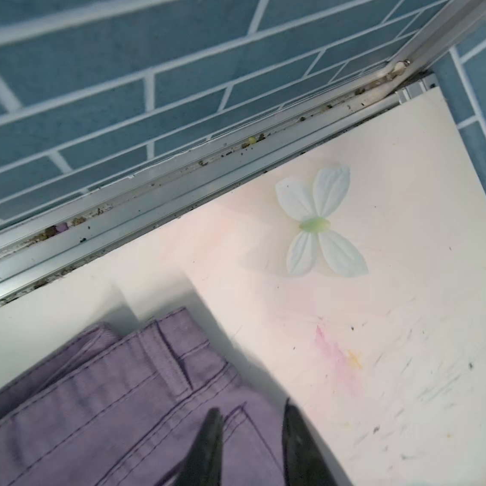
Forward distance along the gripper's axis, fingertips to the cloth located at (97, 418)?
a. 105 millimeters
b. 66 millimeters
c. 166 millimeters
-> b
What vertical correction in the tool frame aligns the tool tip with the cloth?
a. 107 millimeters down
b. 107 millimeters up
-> a
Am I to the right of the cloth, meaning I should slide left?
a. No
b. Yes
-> b
